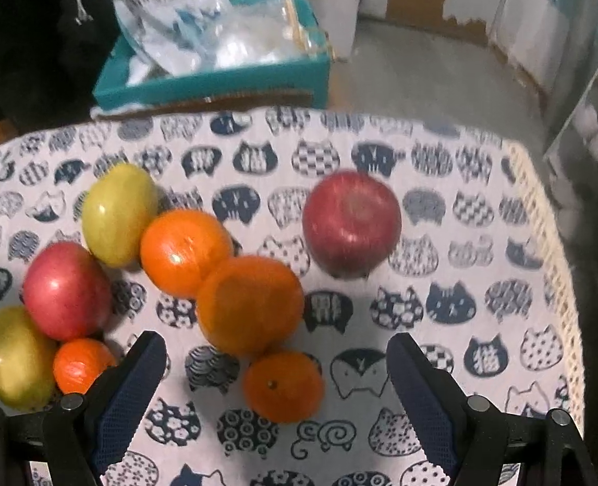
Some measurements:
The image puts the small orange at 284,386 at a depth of 0.165 m.
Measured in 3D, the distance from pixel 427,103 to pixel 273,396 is 1.041 m.
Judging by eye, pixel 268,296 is 0.175 m from the camera.
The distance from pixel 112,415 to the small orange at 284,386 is 0.112 m.
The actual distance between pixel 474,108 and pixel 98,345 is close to 1.210 m.
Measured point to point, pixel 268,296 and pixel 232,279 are 0.023 m apart.
